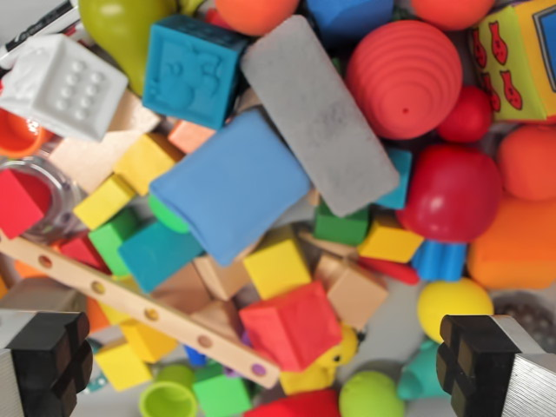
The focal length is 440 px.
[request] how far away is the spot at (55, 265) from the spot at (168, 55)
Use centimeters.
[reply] 21.0
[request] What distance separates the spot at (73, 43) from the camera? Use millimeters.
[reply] 303
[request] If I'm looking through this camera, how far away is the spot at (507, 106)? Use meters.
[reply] 0.328
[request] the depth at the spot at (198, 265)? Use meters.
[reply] 0.397
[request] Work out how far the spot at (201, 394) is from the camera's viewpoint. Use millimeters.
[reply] 419
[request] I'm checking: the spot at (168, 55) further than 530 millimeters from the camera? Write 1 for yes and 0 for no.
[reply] 0
